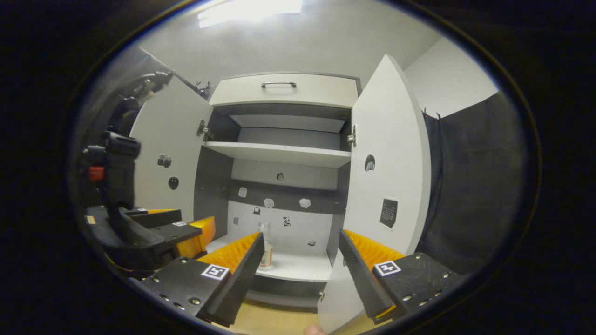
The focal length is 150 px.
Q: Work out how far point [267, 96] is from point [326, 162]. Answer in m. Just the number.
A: 0.325
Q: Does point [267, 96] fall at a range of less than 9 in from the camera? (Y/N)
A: N
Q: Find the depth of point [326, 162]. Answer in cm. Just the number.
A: 52.3
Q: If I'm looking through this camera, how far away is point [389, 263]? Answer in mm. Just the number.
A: 62
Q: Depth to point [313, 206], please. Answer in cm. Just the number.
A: 68.1
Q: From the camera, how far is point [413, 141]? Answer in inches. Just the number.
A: 5.1
